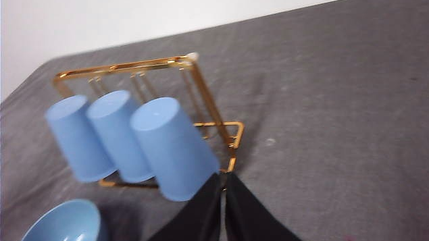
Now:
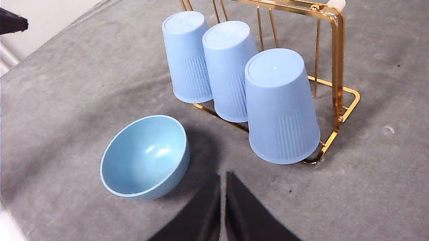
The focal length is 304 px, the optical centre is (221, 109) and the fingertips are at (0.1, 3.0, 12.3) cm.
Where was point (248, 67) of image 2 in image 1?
[133, 120]
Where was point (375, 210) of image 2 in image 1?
[282, 206]
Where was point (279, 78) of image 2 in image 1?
[162, 120]
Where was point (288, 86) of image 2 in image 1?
[171, 122]
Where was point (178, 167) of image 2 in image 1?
out of view
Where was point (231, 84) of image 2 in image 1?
[128, 145]
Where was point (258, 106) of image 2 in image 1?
[153, 149]
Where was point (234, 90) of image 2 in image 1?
[132, 149]
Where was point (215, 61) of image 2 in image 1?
[105, 129]
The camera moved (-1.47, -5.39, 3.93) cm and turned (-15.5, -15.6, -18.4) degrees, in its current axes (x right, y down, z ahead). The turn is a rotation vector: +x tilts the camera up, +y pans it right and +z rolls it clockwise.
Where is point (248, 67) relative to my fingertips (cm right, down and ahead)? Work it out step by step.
Match in image 1: (133, 120)
Lens distortion: small
Without the rotation = (133, 120) rotated by (15.5, 15.6, 18.4) degrees = (230, 23)
Disparity in y = 23 − 67 = -44 px
Pixels from centre = 23 − 109 = -86 px
Depth = (focal length × move down − pixels from centre × move ahead) / disparity = (304 × (-5.39) − (-86) × 3.93) / (-44) = (-1638.56 − (-337.98)) / (-44) = -1300.58 / (-44) = 29.6 cm
Right of the camera = (x − centre x) × depth / focal length = (248 − 221) × 29.6 / 304 = 2.6 cm
Down from the camera = (y − centre y) × depth / focal length = (67 − 109) × 29.6 / 304 = -4.1 cm
Offset = (right, down, depth) − fingertips = (2.6, -4.1, 29.6) − (0.1, 3.0, 12.3) = (2.5, -7.1, 17.3) cm
Is that point where the fingertips would close? no
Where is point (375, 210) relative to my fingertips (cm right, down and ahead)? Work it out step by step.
Match in image 1: (282, 206)
Lens distortion: small
Without the rotation = (282, 206) rotated by (15.5, 15.6, 18.4) degrees = (345, 154)
Disparity in y = 154 − 210 = -56 px
Pixels from centre = 154 − 109 = 45 px
Depth = (focal length × move down − pixels from centre × move ahead) / disparity = (304 × (-5.39) − 45 × 3.93) / (-56) = (-1638.56 − 176.85) / (-56) = -1815.41 / (-56) = 32.4 cm
Right of the camera ≈ 16.2 cm
Down from the camera ≈ 10.7 cm
Offset = (right, down, depth) − fingertips = (16.2, 10.7, 32.4) − (0.1, 3.0, 12.3) = (16.1, 7.7, 20.1) cm
Is that point where the fingertips would close? no
